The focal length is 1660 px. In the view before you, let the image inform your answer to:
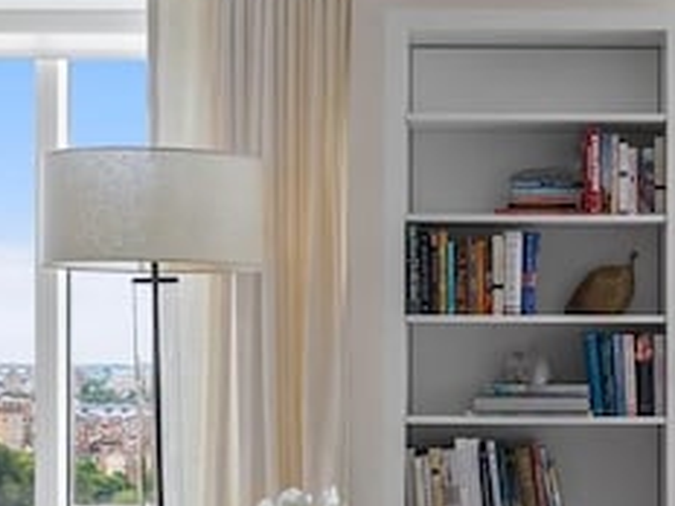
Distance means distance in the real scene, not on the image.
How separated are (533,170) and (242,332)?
3.21 feet

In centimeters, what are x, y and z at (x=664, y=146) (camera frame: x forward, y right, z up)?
(471, 93, 31)

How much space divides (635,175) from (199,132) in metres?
1.28

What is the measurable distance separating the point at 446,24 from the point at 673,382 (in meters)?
1.19

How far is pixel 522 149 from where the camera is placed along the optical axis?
495 cm

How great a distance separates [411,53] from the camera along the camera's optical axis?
16.2ft

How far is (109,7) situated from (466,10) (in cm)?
124

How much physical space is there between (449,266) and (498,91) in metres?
0.59

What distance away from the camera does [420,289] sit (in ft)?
15.3

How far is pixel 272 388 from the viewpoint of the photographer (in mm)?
4828

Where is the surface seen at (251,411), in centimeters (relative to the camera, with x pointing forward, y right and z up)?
(483, -25, -46)

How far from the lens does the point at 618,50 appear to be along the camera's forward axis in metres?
4.90

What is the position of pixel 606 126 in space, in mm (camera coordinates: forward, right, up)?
(4874, 792, 375)

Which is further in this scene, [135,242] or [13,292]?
[13,292]

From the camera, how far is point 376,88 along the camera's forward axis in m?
4.82

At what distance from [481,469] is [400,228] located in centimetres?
71

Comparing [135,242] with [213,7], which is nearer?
[135,242]

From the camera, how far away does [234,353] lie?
4.86 m

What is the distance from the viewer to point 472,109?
16.1 feet

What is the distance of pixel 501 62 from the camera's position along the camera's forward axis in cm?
493
